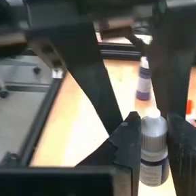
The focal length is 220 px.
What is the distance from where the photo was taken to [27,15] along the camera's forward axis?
11.2cm

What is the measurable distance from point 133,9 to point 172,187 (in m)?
0.293

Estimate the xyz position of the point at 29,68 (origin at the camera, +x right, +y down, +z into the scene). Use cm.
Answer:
(-63.7, -28.5, 218.9)

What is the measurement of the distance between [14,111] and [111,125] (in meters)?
1.701

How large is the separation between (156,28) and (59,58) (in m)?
0.056

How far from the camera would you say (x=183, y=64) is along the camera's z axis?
4.34 inches

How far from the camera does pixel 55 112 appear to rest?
1.537 feet

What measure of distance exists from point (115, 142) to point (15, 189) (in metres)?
0.042

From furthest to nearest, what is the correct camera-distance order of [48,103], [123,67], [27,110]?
[27,110], [123,67], [48,103]

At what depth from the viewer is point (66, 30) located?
103 millimetres

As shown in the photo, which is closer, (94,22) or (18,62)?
(94,22)

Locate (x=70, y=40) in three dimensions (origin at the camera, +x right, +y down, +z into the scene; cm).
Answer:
(-1.2, -2.7, 10.6)

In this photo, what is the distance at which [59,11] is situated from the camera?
4.15 inches

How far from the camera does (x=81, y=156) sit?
0.379 metres

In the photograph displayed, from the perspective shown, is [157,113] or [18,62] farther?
[18,62]

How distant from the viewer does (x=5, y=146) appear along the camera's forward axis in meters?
1.445

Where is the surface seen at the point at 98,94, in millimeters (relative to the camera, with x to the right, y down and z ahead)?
(0, -2, 114)

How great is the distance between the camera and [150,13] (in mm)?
119

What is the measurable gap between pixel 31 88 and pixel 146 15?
189.6 cm

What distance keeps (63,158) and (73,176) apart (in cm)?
35.5

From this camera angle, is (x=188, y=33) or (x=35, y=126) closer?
(x=188, y=33)

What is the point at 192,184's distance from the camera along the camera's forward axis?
0.200 ft

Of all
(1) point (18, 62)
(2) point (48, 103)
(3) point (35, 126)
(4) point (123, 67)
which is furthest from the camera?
(1) point (18, 62)
